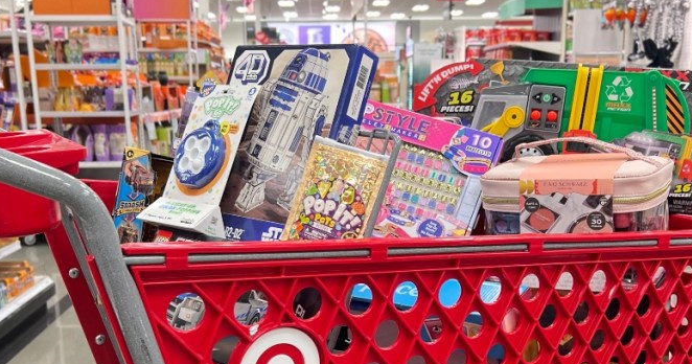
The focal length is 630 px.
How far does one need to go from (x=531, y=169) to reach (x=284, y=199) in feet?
1.55

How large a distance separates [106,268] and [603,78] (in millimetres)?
1090

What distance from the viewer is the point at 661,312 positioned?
1.08 m

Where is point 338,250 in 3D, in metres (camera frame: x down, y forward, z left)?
(0.10, 0.89, 0.01)

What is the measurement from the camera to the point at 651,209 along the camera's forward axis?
1091 mm

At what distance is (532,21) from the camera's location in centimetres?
913

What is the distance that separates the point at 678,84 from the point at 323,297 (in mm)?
973

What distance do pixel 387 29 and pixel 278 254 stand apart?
23.2m

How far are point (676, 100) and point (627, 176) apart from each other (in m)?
0.45

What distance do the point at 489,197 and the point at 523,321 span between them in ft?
0.74

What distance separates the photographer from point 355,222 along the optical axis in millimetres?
1143

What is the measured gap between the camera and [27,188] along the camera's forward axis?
2.33 feet

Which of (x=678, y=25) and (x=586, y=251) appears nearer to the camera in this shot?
(x=586, y=251)

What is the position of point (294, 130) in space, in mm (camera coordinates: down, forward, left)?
(-105, 1279, 106)

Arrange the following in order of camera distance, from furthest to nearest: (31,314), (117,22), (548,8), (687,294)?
(548,8) > (117,22) > (31,314) > (687,294)

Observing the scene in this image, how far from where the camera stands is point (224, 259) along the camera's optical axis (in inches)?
33.5

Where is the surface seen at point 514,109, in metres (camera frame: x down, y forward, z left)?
(-0.16, 1.40, -0.38)

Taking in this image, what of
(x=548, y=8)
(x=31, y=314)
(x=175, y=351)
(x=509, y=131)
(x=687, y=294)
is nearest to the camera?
(x=175, y=351)

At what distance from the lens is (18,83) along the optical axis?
5299mm

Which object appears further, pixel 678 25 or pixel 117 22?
pixel 117 22

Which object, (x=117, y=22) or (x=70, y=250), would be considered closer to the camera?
(x=70, y=250)

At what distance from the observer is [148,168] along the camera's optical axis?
1305 millimetres

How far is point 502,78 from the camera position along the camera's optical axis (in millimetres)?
1471
